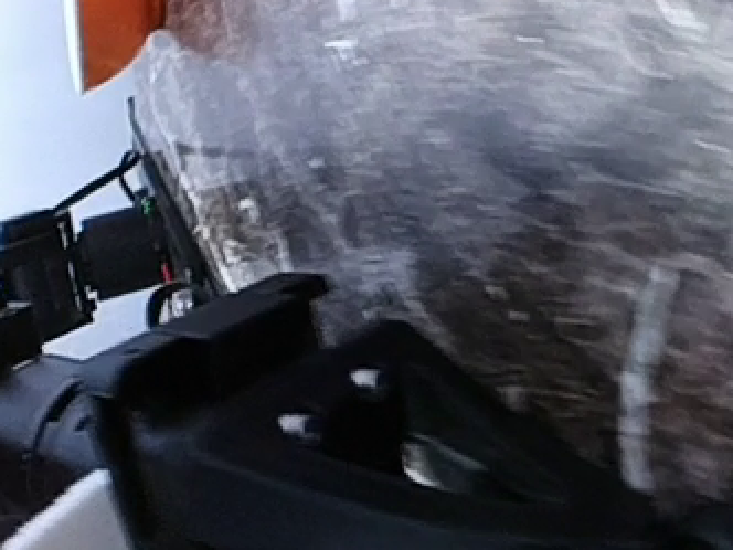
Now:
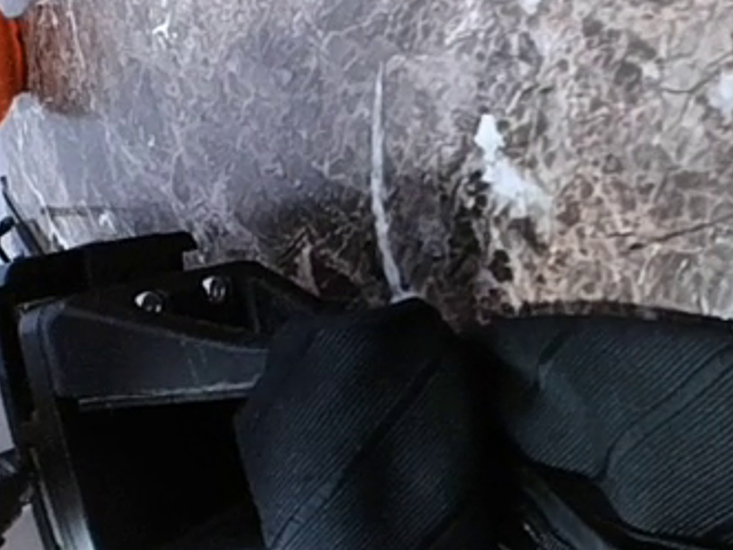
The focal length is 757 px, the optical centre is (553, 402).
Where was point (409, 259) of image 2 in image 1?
[661, 476]
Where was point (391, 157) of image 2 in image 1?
[660, 363]
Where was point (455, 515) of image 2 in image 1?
moved
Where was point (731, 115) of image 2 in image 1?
out of view
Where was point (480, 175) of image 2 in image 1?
out of view
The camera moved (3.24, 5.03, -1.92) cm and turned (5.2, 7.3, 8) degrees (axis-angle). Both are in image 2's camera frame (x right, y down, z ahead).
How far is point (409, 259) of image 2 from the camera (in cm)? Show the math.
In image 1: (661, 476)
Lens distortion: small
With the camera's turn undone = (661, 476) rotated by (-5.2, -7.3, -8) degrees = (579, 536)
Shift in y = 536 - 259 = 277 px
Pixels from centre = 536 - 402 = 134 px
Depth = (focal length × move down - pixels from centre × move ahead) / shift = (757 × 5.03 - 134 × (-1.92)) / 277 = (3807.71 - (-257.28)) / 277 = 4064.99 / 277 = 14.7 cm
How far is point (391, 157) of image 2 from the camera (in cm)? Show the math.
In image 1: (660, 363)
Lens distortion: too large to triangulate
Estimated depth ≈ 13.7 cm
